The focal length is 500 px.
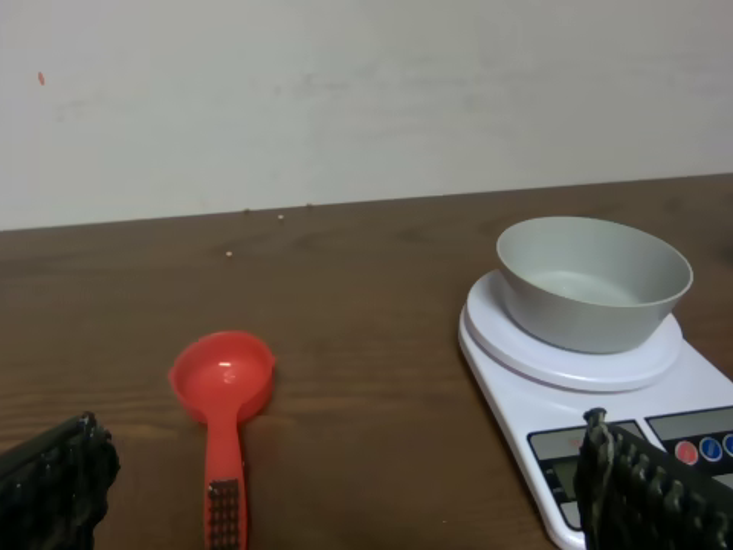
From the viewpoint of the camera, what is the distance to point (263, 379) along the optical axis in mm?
323

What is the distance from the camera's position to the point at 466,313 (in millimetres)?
369

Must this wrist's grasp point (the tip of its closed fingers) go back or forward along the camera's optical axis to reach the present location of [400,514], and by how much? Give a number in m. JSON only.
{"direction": "forward", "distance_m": 0.170}

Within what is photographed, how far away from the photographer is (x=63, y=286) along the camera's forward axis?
0.466 metres

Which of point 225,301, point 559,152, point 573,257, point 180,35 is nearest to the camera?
point 573,257

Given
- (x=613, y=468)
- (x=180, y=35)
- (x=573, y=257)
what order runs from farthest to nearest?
(x=180, y=35) > (x=573, y=257) > (x=613, y=468)

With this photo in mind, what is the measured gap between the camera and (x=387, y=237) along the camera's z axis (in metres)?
0.545

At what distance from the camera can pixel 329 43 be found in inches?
20.90

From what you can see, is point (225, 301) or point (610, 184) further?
point (610, 184)

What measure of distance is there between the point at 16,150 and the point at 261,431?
456 mm

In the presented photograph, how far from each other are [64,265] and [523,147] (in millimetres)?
546

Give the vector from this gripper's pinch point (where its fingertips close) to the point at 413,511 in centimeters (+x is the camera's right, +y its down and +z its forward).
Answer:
(3.0, 9.3, 17.2)

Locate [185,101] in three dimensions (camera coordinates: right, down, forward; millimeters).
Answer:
(-199, -190, 536)

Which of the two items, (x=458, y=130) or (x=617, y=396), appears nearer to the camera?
(x=617, y=396)

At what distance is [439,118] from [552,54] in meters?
0.146

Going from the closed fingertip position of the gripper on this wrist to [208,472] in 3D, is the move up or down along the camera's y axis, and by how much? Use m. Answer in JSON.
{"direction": "down", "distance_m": 0.074}

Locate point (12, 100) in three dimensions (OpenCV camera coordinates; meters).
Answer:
(-0.374, -0.185, 0.506)

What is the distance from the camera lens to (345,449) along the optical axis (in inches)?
11.88

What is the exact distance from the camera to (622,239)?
0.365 metres

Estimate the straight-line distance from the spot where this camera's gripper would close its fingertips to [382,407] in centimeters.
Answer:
24.3

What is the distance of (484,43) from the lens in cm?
55.9

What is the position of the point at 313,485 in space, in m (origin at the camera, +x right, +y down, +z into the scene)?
(-0.030, 0.120, 0.281)

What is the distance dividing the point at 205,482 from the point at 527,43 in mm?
553

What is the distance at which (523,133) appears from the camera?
62.2 cm

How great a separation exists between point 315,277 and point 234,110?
8.80 inches

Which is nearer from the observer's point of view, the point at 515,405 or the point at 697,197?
the point at 515,405

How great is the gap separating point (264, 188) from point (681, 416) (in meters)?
0.473
